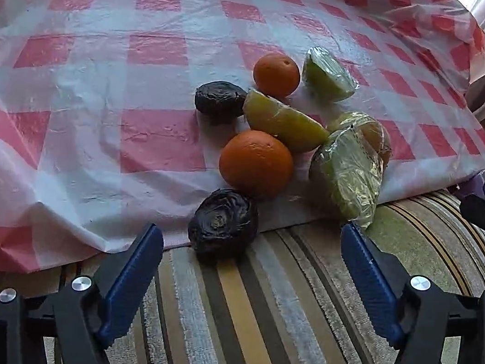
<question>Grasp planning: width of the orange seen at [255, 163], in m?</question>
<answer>0.042 m</answer>
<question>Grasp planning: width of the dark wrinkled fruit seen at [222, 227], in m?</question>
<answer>0.036 m</answer>
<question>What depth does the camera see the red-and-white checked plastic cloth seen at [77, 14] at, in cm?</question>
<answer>24.4 cm</answer>
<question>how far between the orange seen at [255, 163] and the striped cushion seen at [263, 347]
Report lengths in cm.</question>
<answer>9.4 cm</answer>
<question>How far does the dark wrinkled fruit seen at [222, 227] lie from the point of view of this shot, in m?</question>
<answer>0.141 m</answer>
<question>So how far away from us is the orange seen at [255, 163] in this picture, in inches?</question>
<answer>6.0 in</answer>
